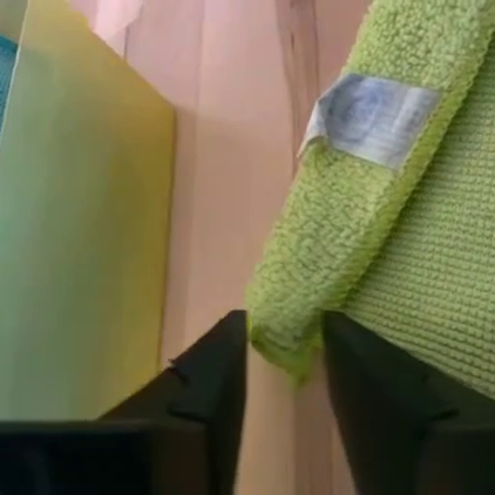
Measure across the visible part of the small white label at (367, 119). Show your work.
Physical span ≈ 2.6 cm
Endpoints: (314, 109), (420, 130)
Span in pixels = √((420 - 314)² + (130 - 109)²) = 108 px
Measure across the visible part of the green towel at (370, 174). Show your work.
Physical span ≈ 2.6 cm
Endpoints: (309, 146), (409, 192)
Span in pixels = √((409 - 309)² + (192 - 146)²) = 110 px
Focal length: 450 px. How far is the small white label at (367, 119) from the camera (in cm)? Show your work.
Depth = focal length × physical span / span in pixels = 450 × 2.6 / 108 = 10.8 cm
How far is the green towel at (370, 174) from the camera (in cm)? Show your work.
Depth = focal length × physical span / span in pixels = 450 × 2.6 / 110 = 10.6 cm
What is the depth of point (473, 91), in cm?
10.3
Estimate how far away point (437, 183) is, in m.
0.10
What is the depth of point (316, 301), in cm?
10.4
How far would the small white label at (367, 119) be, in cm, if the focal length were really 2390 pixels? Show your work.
Depth = focal length × physical span / span in pixels = 2390 × 2.6 / 108 = 57.5 cm
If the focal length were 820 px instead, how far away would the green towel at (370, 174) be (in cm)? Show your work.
Depth = focal length × physical span / span in pixels = 820 × 2.6 / 110 = 19.4 cm
